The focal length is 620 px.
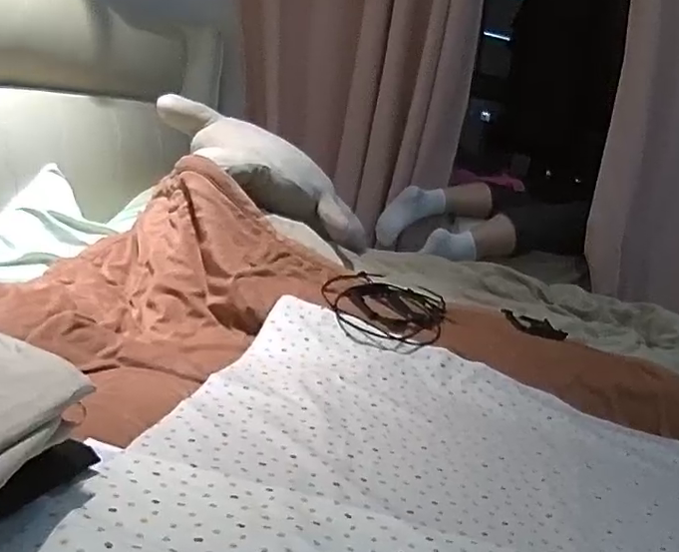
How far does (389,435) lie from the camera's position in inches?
29.74

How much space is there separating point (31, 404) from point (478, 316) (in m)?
0.861

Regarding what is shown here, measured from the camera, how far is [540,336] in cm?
109.8

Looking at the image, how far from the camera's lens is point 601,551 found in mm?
574

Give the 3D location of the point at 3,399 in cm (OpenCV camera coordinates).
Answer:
(-26.6, 9.0, 42.5)

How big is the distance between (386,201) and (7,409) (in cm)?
152.8

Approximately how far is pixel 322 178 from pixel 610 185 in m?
0.840

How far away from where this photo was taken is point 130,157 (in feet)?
4.765

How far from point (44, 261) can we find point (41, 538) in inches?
27.37

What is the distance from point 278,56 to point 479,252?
0.829 meters

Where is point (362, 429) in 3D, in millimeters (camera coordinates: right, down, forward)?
(31, 192, 759)

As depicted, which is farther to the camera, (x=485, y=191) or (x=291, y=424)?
(x=485, y=191)

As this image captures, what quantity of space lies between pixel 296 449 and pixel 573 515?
339 mm

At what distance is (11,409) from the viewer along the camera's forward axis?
1.360ft

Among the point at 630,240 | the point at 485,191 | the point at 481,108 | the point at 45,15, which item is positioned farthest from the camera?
the point at 481,108

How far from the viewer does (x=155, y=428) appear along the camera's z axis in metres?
0.635

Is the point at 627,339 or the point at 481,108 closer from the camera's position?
the point at 627,339

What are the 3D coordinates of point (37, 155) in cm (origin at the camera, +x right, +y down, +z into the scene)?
(-57.3, -26.5, 109.2)

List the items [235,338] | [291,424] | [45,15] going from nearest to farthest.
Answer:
1. [291,424]
2. [235,338]
3. [45,15]

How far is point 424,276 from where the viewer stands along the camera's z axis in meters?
1.471

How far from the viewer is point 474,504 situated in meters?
0.623

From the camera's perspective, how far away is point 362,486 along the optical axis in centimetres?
61.2
